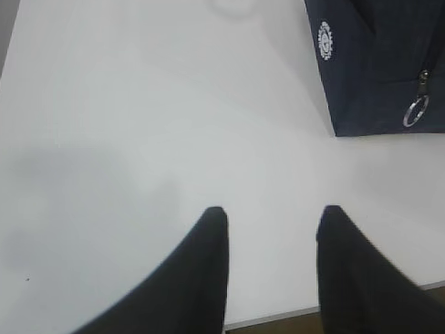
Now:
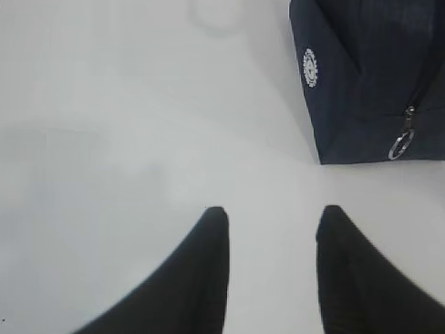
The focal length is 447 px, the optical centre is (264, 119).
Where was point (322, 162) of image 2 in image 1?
[337, 135]
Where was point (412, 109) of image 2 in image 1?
[426, 72]
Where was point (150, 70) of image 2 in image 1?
[169, 51]
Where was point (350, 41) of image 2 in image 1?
[364, 4]
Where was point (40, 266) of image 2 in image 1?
[63, 230]
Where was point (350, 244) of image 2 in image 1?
on the gripper
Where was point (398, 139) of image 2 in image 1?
[413, 104]
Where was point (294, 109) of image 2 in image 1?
[310, 86]
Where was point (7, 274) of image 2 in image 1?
[31, 238]
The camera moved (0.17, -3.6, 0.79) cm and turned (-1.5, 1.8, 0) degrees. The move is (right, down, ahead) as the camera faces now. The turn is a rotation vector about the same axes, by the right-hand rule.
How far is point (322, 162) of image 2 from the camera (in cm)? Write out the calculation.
In image 1: (337, 135)
Lens distortion: small
Without the rotation = (337, 135) rotated by (1.5, -1.8, 0) degrees = (323, 123)
Disparity in y = 123 − 162 = -39 px
Pixels from centre = 123 − 119 = 4 px
Depth = (focal length × move down − pixels from centre × move ahead) / disparity = (447 × (-3.6) − 4 × 0.79) / (-39) = (-1609.2 − 3.16) / (-39) = -1612.36 / (-39) = 41.3 cm
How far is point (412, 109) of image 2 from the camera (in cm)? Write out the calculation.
In image 1: (426, 72)
Lens distortion: small
Without the rotation = (426, 72) rotated by (1.5, -1.8, 0) degrees = (411, 61)
Disparity in y = 61 − 109 = -48 px
Pixels from centre = 61 − 119 = -58 px
Depth = (focal length × move down − pixels from centre × move ahead) / disparity = (447 × (-3.6) − (-58) × 0.79) / (-48) = (-1609.2 − (-45.82)) / (-48) = -1563.38 / (-48) = 32.6 cm
